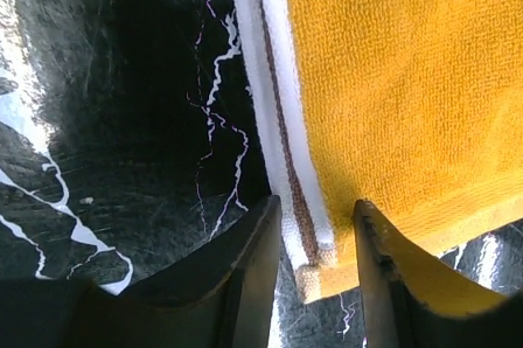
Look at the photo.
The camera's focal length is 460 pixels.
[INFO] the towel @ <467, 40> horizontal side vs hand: Right
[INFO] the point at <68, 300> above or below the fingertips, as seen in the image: Below
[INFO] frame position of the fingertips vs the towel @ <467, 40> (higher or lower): Lower
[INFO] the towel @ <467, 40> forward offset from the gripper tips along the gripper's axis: 3.9 cm
